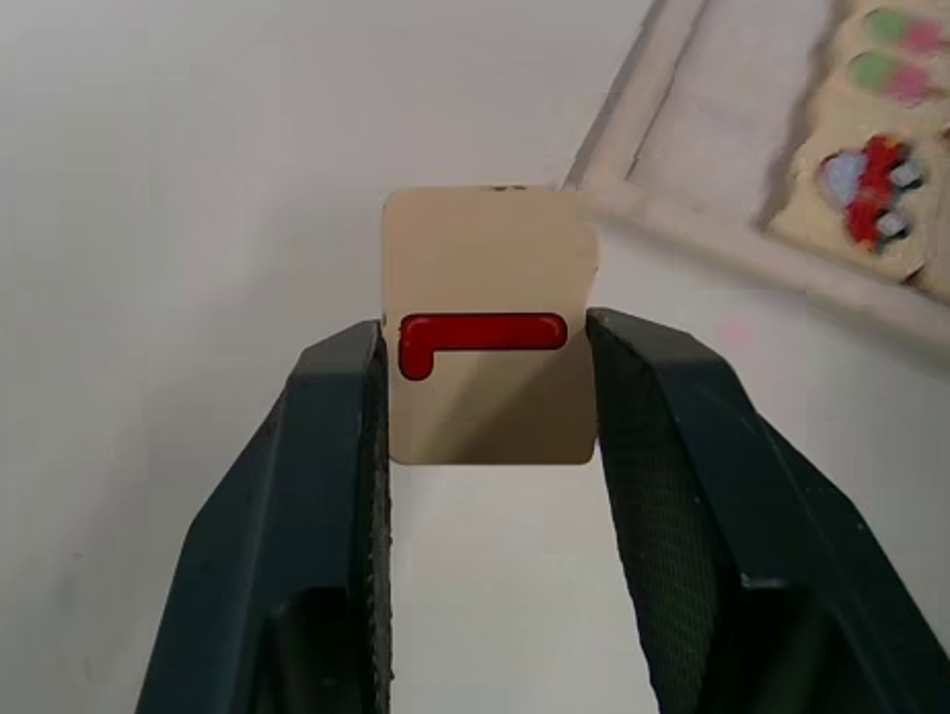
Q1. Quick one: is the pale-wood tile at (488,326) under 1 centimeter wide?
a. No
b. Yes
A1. a

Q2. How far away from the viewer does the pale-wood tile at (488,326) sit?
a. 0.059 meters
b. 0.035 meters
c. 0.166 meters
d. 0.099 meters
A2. d

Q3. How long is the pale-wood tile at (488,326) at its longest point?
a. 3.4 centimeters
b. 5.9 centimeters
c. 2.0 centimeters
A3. a

